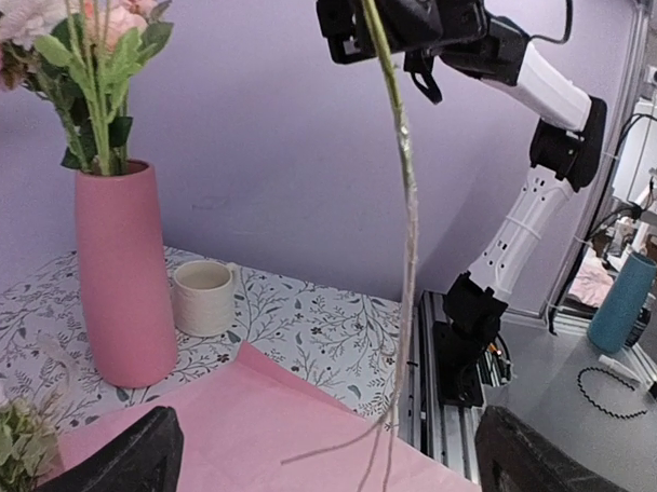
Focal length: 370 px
Calculate the distance from the surface at (501, 251) to the surface at (164, 308). Report lengths in inches. Number only. 17.3
how far apart the surface at (285, 484) and the surface at (106, 223)
Report lengths in inches. Number only. 12.8
Can you see whether the surface at (285, 484) or the surface at (501, 251) is farther from the camera? surface at (501, 251)
Estimate depth: the surface at (164, 308). Report lengths in inches. Number only. 15.9
Camera distance of the surface at (404, 373), in inches? Number only. 20.6
